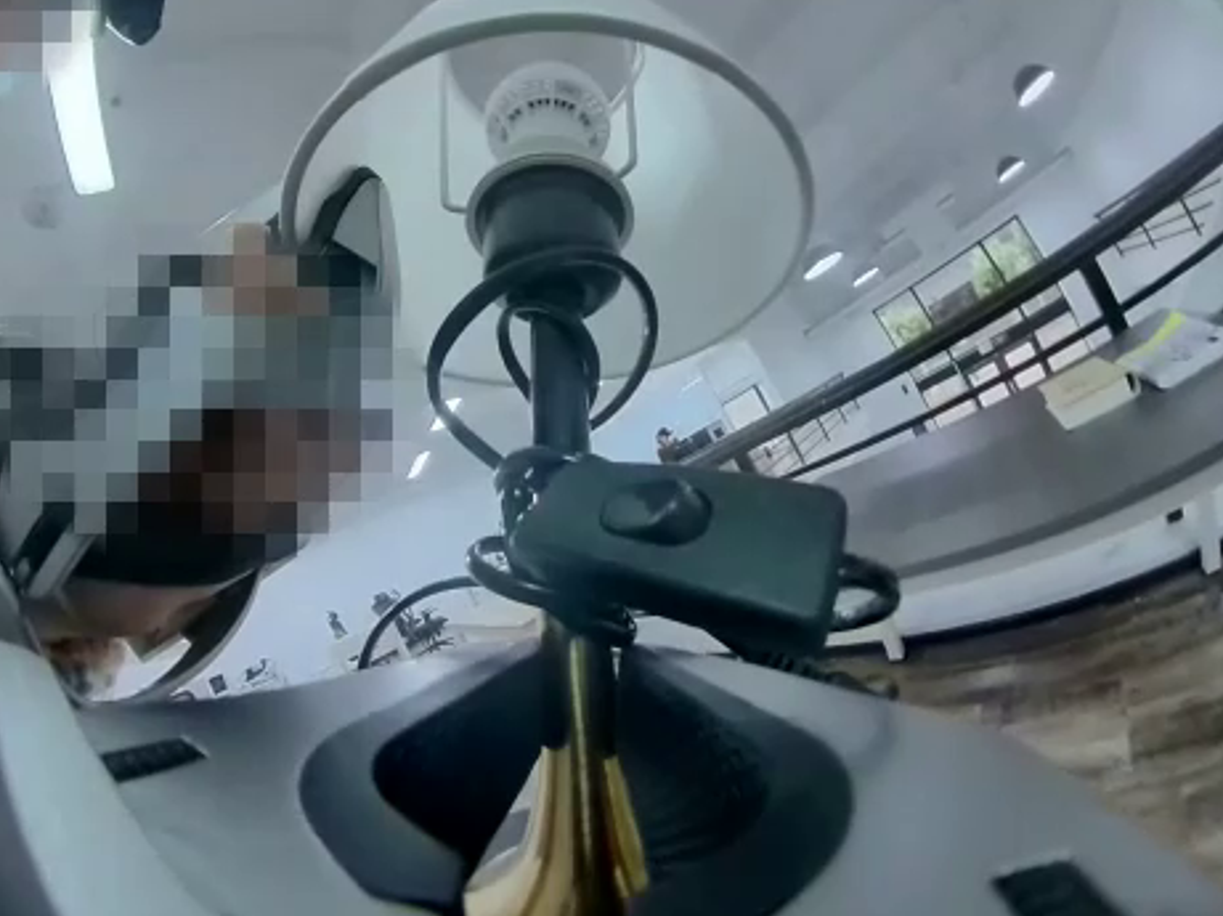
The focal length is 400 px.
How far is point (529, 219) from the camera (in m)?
0.13
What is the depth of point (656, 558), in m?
0.09
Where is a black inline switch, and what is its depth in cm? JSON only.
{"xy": [672, 513], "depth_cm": 9.1}
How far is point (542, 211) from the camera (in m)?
0.13
